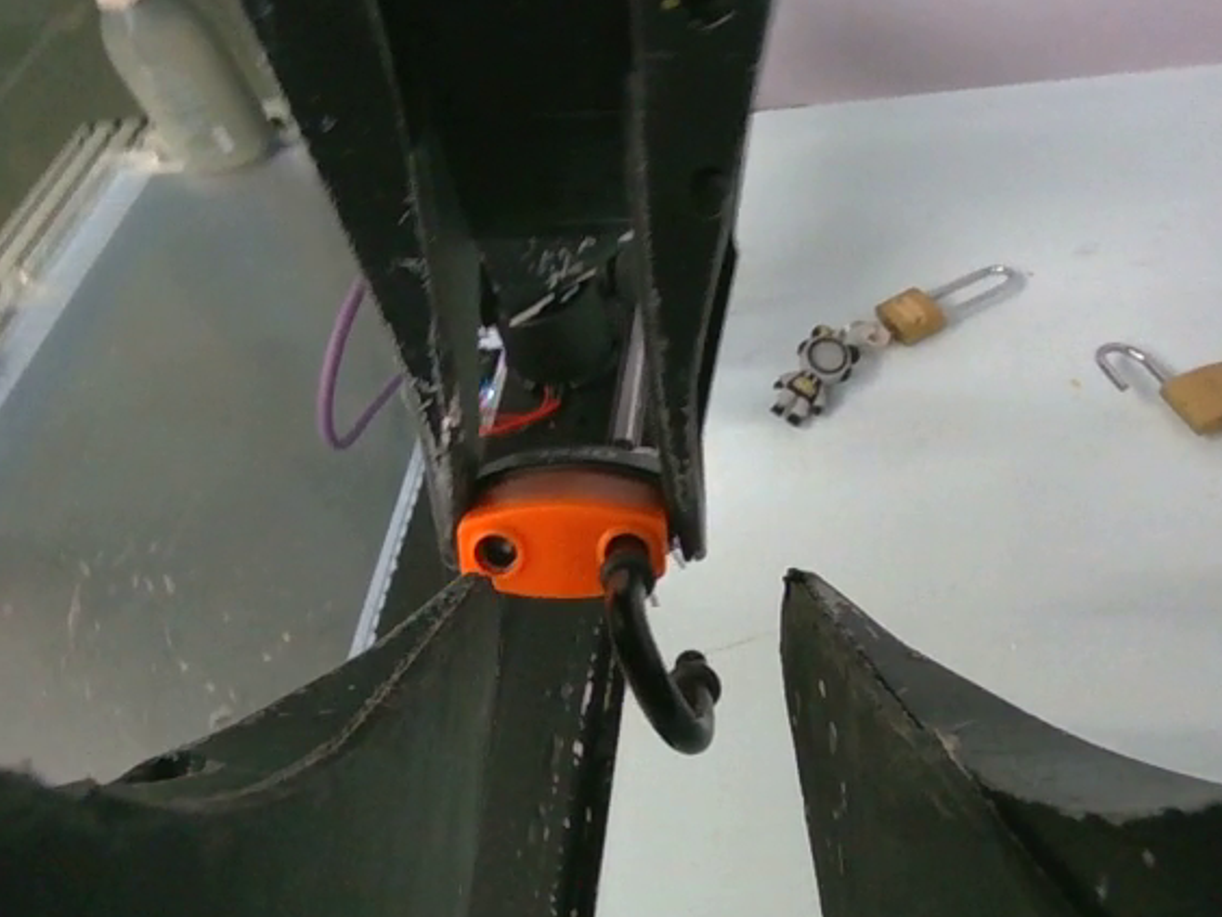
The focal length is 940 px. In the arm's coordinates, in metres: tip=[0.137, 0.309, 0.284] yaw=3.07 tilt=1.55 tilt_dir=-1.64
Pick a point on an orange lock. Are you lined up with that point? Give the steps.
Orange lock: at (542, 525)
Spot straight below the gripper: (660, 649)
Offset right in the picture ~ -0.022 m
Offset up in the picture ~ 0.026 m
Picture right, in the arm's axes = (cos(yaw), sin(yaw)) = (cos(3.07), sin(3.07)) = (-0.997, 0.072)
Picture up, in the arm's axes = (-sin(yaw), cos(yaw)) = (-0.072, -0.997)
Move = offset right * picture right + offset up * picture up = -0.022 * (-0.997, 0.072) + 0.026 * (-0.072, -0.997) = (0.020, -0.028) m
New position = tip + move = (0.137, 0.309) + (0.020, -0.028) = (0.157, 0.281) m
Distance to move = sqrt(0.020**2 + (-0.028)**2) = 0.034 m
Lined up (within 0.02 m)? 0.034 >= 0.02, so no
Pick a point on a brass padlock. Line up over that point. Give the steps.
Brass padlock: at (913, 313)
Spot straight below the gripper: (660, 649)
Offset right in the picture ~ 0.109 m
Offset up in the picture ~ 0.314 m
Picture right, in the arm's axes = (cos(yaw), sin(yaw)) = (cos(3.07), sin(3.07)) = (-0.997, 0.072)
Picture up, in the arm's axes = (-sin(yaw), cos(yaw)) = (-0.072, -0.997)
Move = offset right * picture right + offset up * picture up = 0.109 * (-0.997, 0.072) + 0.314 * (-0.072, -0.997) = (-0.131, -0.305) m
New position = tip + move = (0.137, 0.309) + (-0.131, -0.305) = (0.006, 0.004) m
Distance to move = sqrt((-0.131)**2 + (-0.305)**2) = 0.332 m
Lined up before the move (within 0.02 m)? 0.332 >= 0.02, so no
